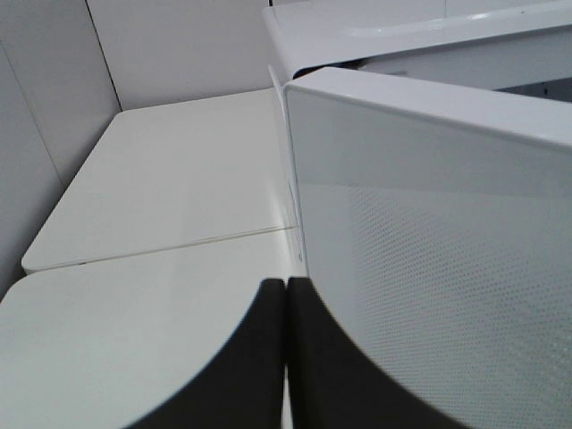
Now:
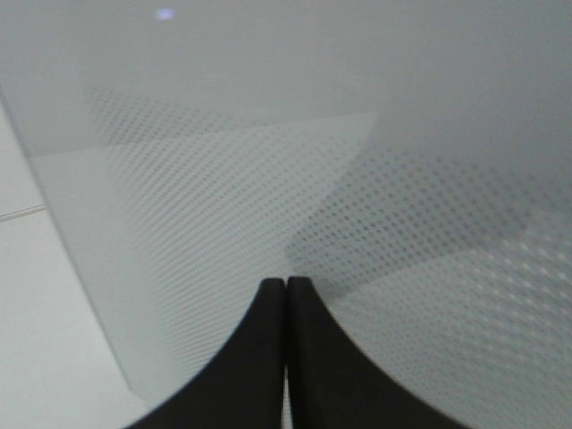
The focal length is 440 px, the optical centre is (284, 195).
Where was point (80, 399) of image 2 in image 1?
hidden
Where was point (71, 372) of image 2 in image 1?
hidden
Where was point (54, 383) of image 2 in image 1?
hidden
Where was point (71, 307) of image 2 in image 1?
hidden
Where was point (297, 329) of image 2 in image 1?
on the gripper
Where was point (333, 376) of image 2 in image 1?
on the gripper
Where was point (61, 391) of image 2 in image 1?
hidden
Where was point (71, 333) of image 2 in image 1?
hidden
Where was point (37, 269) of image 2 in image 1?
[240, 278]
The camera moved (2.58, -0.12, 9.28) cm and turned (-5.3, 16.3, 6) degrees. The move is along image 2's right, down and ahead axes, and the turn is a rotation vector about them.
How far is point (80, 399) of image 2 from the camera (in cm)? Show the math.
Same point in image 1: hidden, so can't triangulate
Depth by eye ≈ 26.8 cm
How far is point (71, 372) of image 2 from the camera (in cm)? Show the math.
Same point in image 1: hidden, so can't triangulate
Depth by eye ≈ 28.4 cm
